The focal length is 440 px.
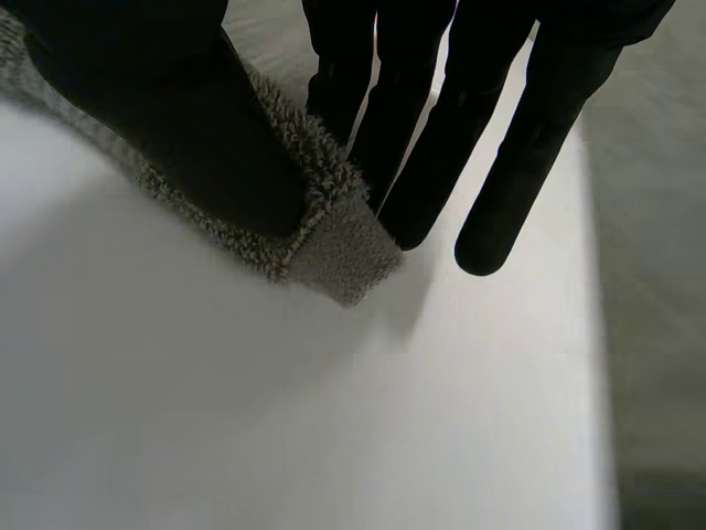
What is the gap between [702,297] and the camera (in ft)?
2.227

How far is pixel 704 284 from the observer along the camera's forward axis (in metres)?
0.664

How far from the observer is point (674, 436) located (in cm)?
87.9

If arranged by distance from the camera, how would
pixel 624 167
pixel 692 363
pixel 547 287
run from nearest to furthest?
1. pixel 547 287
2. pixel 624 167
3. pixel 692 363

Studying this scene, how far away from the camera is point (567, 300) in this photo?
0.735 ft

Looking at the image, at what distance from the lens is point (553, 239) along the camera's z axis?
0.258 metres

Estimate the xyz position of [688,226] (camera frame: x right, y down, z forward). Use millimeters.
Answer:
(491, -50, 621)

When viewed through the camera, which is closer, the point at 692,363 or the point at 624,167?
the point at 624,167

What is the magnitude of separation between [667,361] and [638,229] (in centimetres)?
29.5

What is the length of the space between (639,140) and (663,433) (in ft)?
2.133

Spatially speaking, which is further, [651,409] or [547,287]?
[651,409]

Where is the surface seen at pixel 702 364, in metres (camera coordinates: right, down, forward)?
(0.618, 0.181, 0.753)

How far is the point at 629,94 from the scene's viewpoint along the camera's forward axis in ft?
1.807

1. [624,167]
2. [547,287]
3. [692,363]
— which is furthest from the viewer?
[692,363]

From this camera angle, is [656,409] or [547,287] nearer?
[547,287]

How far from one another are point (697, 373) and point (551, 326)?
79.0 centimetres

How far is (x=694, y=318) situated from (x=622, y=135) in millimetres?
351

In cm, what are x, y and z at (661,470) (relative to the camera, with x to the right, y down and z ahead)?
(66.4, 44.5, 91.5)

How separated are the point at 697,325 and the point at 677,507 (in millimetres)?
355

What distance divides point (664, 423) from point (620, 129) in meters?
0.644

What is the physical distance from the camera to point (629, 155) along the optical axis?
595 millimetres

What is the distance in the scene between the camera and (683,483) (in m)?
0.852

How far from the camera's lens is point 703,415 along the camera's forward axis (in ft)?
2.691
